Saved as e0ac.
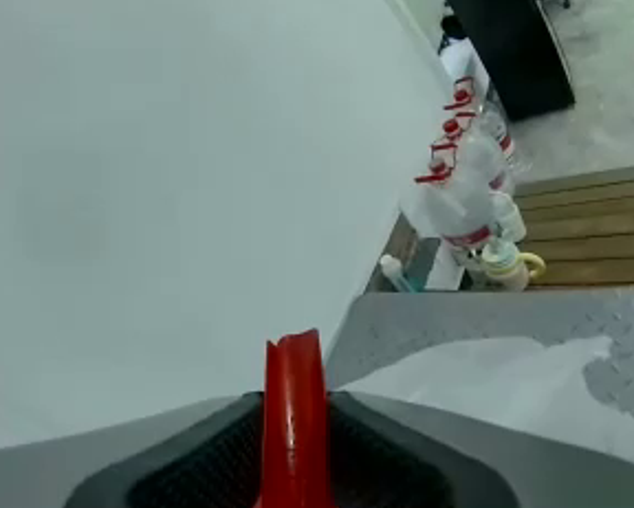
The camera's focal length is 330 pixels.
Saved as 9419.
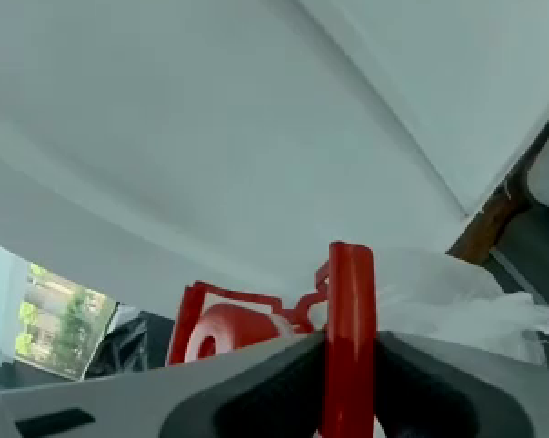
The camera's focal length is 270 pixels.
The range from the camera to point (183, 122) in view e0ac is 695 millimeters.
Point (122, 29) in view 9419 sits 191 millimeters from the camera.
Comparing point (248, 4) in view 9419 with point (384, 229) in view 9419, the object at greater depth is point (384, 229) in view 9419.
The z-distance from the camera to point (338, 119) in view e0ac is 1027 millimeters.
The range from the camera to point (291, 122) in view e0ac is 903 millimeters.
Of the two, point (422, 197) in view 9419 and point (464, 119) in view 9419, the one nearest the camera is point (464, 119) in view 9419.
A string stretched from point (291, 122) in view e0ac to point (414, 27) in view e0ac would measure 1038 millimeters.
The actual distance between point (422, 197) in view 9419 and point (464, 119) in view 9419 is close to 125 millimeters.
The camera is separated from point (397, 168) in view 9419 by 309 millimeters.
